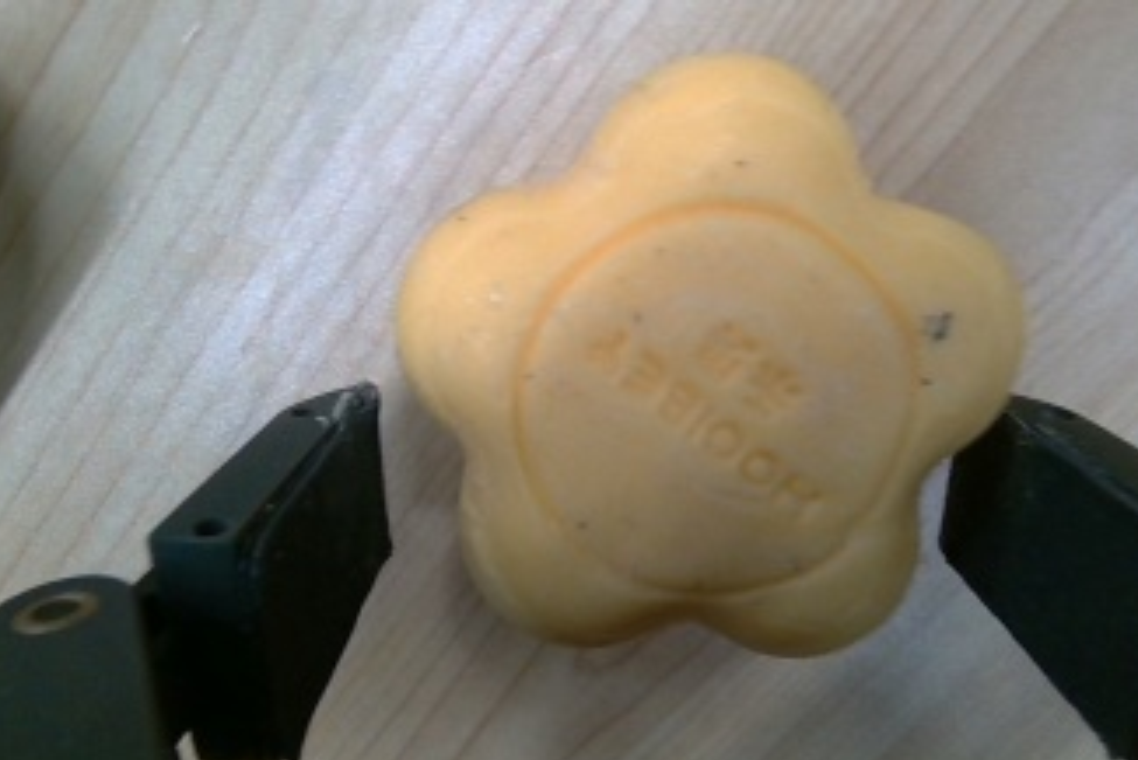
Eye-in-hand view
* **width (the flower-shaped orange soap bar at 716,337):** 5 centimetres
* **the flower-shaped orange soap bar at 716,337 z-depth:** 6 centimetres
